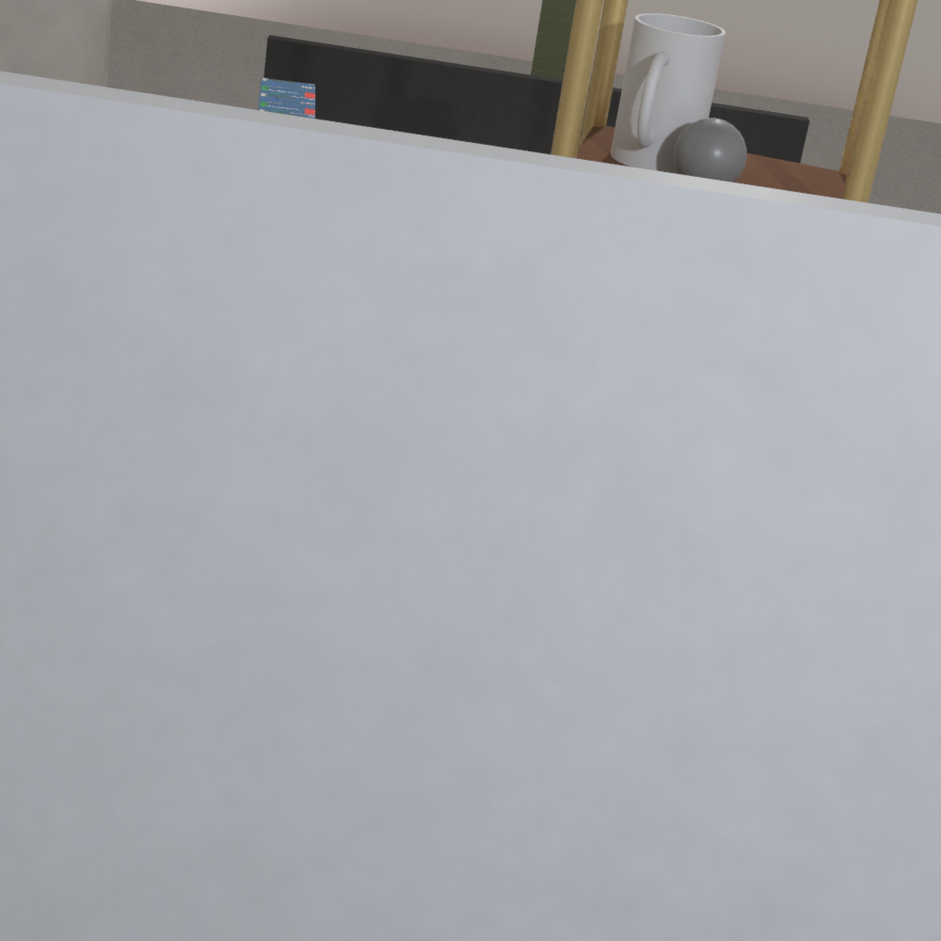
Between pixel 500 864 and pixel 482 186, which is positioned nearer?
pixel 482 186

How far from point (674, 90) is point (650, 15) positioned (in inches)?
3.11

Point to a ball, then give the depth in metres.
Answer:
(710,151), 1.380 metres

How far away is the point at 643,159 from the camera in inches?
56.85

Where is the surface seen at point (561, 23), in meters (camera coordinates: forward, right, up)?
(4.311, 0.218, 1.072)

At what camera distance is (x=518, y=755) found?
90.7 cm

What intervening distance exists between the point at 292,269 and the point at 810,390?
240 millimetres

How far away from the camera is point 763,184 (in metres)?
1.460

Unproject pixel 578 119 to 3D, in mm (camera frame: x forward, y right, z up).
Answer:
(1367, 82, 266)

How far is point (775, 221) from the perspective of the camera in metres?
0.783

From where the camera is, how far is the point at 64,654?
2.932 feet

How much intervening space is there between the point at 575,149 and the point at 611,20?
19.3 cm

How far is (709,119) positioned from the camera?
4.584ft

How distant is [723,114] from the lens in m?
2.280

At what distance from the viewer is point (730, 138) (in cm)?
138.4

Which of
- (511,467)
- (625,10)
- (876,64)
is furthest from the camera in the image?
(625,10)

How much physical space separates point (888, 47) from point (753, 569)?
1.927 feet

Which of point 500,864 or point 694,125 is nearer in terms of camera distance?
point 500,864
